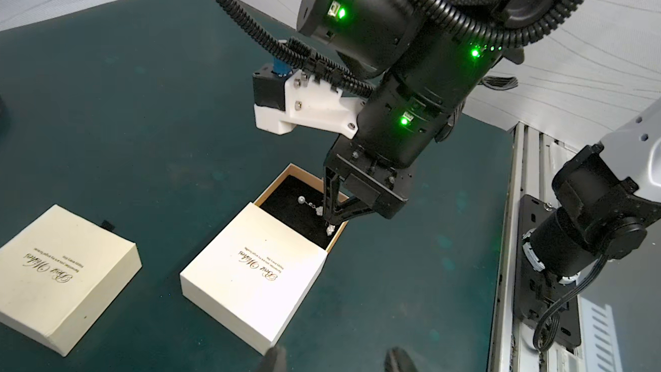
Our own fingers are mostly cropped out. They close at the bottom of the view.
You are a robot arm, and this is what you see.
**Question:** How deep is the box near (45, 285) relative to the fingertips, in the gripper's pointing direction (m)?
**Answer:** 0.120 m.

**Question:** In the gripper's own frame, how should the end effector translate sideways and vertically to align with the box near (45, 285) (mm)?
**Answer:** Left by 209 mm and down by 86 mm.

